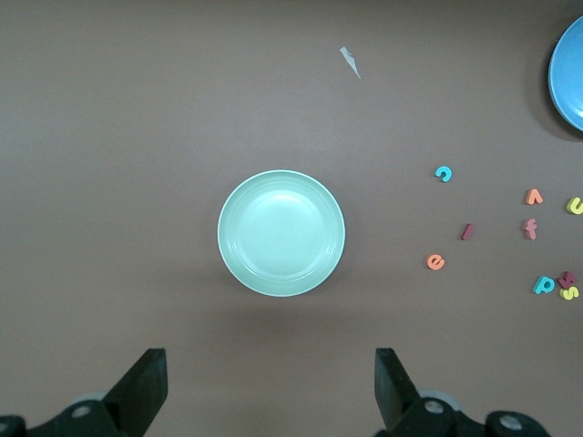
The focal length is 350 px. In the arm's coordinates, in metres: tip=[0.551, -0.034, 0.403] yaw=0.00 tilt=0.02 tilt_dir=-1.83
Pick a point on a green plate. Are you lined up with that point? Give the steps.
Green plate: at (280, 232)
Going straight down, the gripper lands at: (289, 234)
Gap right in the image ≈ -0.015 m
Gap up in the image ≈ 0.003 m
Image right, in the arm's axes = (cos(yaw), sin(yaw)) = (cos(0.00), sin(0.00)) = (1.000, 0.000)
Image up, in the arm's axes = (-sin(yaw), cos(yaw)) = (0.000, 1.000)
Move = gap right * image right + gap up * image up = -0.015 * (1.000, 0.000) + 0.003 * (0.000, 1.000) = (-0.015, 0.003) m
New position = tip + move = (0.551, -0.034) + (-0.015, 0.003) = (0.536, -0.031) m
Length of the move = sqrt((-0.015)^2 + 0.003^2) = 0.015 m
Lined up (within 0.02 m)? 0.015 < 0.02, so yes
